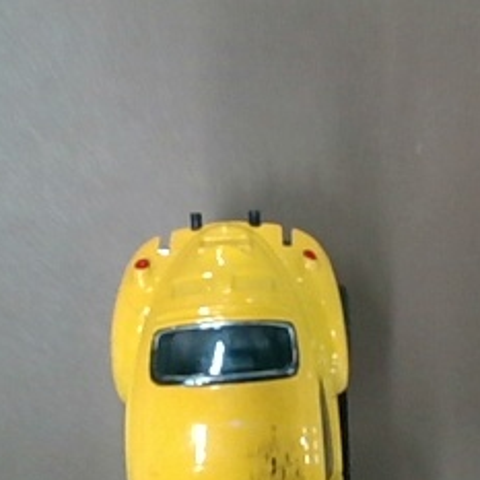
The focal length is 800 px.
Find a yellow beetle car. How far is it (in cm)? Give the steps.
Pixel: (229, 324)
Opposite edges: (128, 466), (343, 466)
Size in pixels = 343 - 128 = 215 px
True size ≈ 3.9 cm
Depth = focal length × true size / size in pixels = 800 × 3.9 / 215 = 14.5 cm
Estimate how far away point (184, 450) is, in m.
0.137
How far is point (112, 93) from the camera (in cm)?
21.0
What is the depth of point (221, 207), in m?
0.214
